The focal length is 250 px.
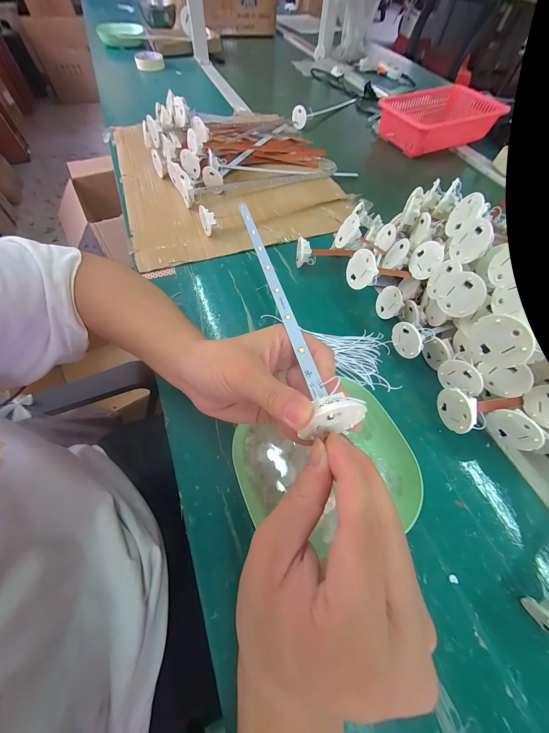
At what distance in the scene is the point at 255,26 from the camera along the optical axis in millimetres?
1016

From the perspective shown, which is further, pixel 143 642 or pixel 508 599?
pixel 143 642

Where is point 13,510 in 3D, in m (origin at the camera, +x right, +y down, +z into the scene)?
(-0.216, 0.119, 0.204)

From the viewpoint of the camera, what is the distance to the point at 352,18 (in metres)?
0.80

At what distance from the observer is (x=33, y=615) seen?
0.19 metres

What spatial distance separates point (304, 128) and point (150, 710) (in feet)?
3.44

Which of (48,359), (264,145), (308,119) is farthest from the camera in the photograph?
(308,119)

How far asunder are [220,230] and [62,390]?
385 millimetres

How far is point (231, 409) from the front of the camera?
19.0 centimetres

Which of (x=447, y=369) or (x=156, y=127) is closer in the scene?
(x=447, y=369)

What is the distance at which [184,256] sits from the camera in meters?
0.36

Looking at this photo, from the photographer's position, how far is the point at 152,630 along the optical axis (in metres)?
0.29

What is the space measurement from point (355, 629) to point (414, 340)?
0.23m

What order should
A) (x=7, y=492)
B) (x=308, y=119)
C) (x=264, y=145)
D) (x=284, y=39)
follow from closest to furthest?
(x=7, y=492), (x=264, y=145), (x=308, y=119), (x=284, y=39)

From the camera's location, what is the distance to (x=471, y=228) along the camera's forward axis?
23.3cm

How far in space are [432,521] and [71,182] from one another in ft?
6.94

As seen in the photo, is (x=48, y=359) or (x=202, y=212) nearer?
(x=48, y=359)

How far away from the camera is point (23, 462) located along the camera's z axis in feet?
0.73

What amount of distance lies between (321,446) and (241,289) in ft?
0.87

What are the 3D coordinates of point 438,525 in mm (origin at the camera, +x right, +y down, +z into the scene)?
(139, 135, 210)

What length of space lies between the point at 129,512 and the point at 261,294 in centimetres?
34.5

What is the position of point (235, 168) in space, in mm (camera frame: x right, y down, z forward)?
(-72, -363, 453)

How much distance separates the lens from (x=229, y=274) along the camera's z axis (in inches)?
13.52
